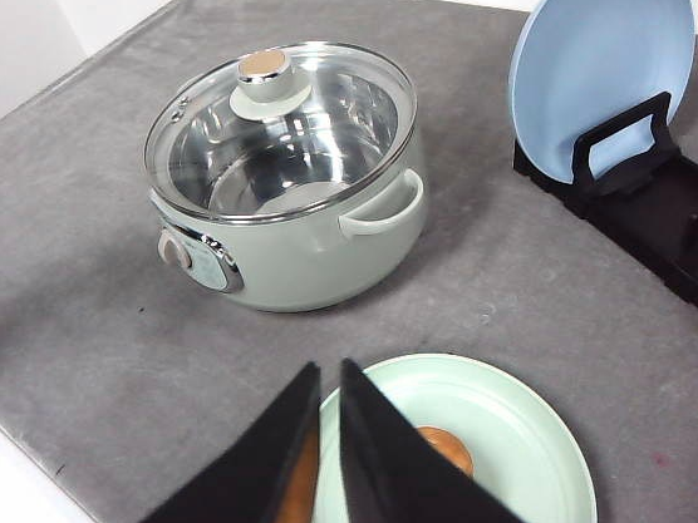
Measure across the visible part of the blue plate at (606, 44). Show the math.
True size: about 19.1 cm
Opposite edges: (512, 113), (689, 2)
Apparent size = sqrt((689 - 512)^2 + (113 - 2)^2) = 209 px
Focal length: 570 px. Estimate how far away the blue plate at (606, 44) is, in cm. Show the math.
Depth = focal length * true size / apparent size = 570 * 19.1 / 209 = 52.1 cm
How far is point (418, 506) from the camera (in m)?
0.064
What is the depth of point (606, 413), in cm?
41.2
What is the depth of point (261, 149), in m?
0.587
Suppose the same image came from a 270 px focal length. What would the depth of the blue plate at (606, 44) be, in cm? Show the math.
Depth = focal length * true size / apparent size = 270 * 19.1 / 209 = 24.7 cm
